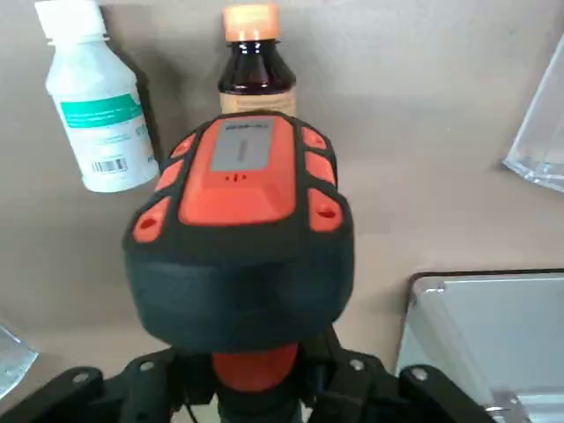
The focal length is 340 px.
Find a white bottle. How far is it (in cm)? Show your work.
Position in the image: (91, 85)
Edges: (55, 106), (134, 75)
Size in the image = √((134 − 55)² + (106 − 75)²) = 85 px
Real size ≈ 4.4 cm
Depth = focal length × real size / size in the image = 340 × 4.4 / 85 = 17.6 cm
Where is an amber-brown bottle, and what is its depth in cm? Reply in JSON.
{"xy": [257, 81], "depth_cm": 17.7}
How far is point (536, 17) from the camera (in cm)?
19.5
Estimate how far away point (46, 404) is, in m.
0.085
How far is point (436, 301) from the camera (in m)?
0.264
